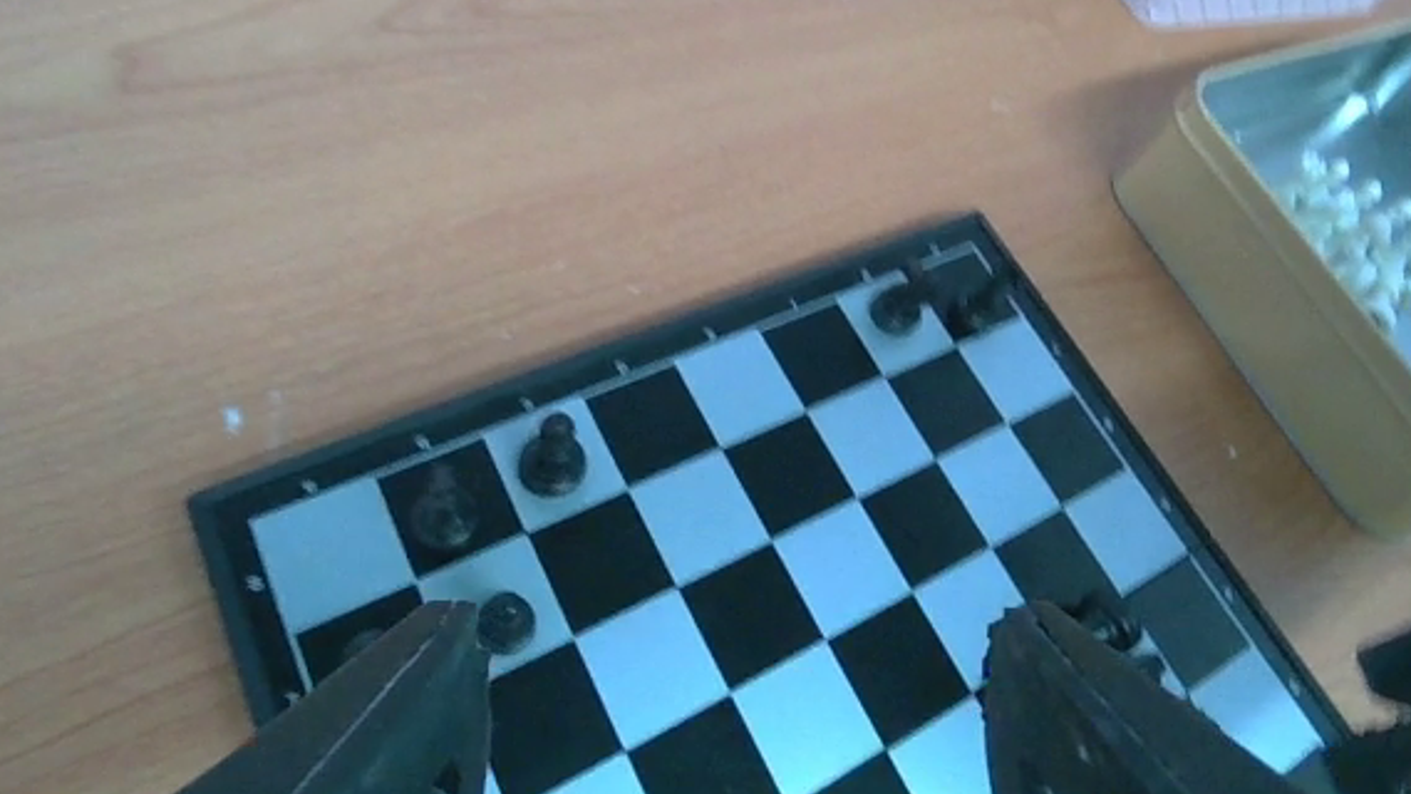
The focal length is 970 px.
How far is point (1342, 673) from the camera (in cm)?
32.4
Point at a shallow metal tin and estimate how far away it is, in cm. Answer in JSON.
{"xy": [1409, 420], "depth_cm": 32.5}
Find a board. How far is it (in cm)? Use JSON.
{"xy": [737, 713], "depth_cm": 25.8}
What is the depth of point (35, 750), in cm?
23.2
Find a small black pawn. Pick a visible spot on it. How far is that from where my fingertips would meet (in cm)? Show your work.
Where the fingertips would meet: at (739, 668), depth ≈ 9.5 cm
Small black pawn: at (554, 457), depth ≈ 26.4 cm
Forward = object depth - fingertip depth = 26.4 - 9.5 = 16.9 cm
Right of the fingertips ≈ -4.8 cm
Down from the fingertips ≈ 0.5 cm
Straight-line distance = sqrt(forward^2 + right^2 + down^2) = sqrt(16.9^2 + (-4.8)^2 + 0.5^2) = 17.6 cm
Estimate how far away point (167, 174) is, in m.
0.317
